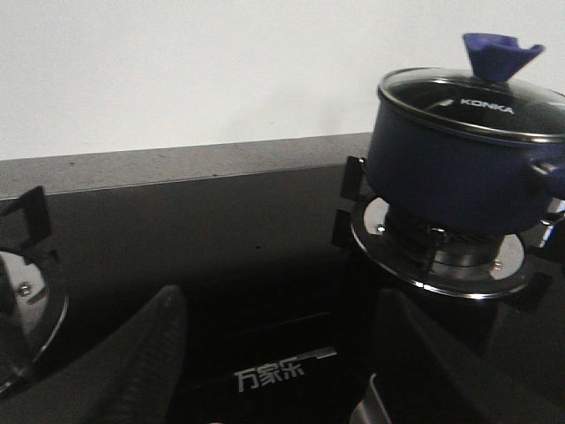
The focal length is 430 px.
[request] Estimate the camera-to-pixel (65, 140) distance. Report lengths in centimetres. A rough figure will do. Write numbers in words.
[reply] fifty-one centimetres
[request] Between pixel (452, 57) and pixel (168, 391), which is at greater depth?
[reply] pixel (452, 57)
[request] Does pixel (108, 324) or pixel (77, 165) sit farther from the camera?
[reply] pixel (77, 165)
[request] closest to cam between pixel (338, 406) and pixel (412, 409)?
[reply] pixel (412, 409)
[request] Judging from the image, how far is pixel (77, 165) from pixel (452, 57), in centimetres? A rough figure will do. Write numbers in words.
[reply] fifty-three centimetres
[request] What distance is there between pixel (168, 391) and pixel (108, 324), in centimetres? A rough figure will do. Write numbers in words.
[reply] twenty-five centimetres
